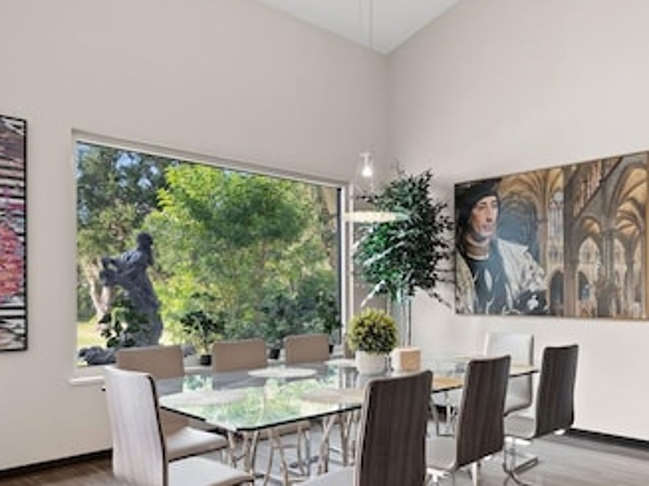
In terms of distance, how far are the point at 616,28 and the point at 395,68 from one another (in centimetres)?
239

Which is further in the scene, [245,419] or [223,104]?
[223,104]

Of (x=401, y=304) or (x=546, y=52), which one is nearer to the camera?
(x=546, y=52)

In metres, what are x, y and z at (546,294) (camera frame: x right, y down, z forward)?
(1.90, 0.45, 5.11)

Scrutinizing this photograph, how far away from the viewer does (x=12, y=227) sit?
420cm

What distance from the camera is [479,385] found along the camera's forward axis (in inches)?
107

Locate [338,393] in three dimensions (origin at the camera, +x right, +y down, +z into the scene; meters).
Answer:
(0.07, 0.73, 2.90)

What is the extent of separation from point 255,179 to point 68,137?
167 centimetres

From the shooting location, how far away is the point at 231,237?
5485mm

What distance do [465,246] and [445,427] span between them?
1.76 m

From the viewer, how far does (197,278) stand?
5202 millimetres

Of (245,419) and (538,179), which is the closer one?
(245,419)

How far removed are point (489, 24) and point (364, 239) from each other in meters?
2.25

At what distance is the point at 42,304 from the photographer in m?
4.30

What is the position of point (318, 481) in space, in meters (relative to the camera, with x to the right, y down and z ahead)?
(-0.02, 1.02, 2.53)

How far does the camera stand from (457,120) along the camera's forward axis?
5.99 metres

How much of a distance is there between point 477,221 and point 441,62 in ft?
5.41

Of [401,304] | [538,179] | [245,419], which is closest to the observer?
[245,419]

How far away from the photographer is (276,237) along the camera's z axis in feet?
19.1

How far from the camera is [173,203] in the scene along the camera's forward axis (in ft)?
16.8

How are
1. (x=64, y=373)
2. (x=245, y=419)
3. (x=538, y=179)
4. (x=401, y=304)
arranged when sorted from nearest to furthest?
(x=245, y=419) → (x=64, y=373) → (x=538, y=179) → (x=401, y=304)

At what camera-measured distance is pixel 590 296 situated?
4829 mm

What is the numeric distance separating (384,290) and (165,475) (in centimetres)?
377
